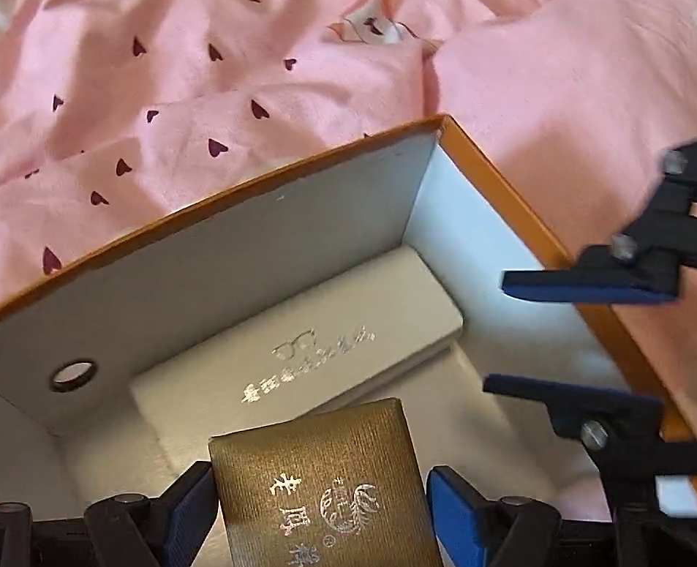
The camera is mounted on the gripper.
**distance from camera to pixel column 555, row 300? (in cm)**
roughly 15.9 cm

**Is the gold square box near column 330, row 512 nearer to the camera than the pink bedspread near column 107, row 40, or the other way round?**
the gold square box

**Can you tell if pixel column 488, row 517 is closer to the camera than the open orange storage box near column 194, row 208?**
yep

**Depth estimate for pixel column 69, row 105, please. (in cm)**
roughly 31.0 cm

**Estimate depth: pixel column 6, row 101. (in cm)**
roughly 33.4 cm

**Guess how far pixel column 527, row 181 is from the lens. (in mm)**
roughly 276 mm

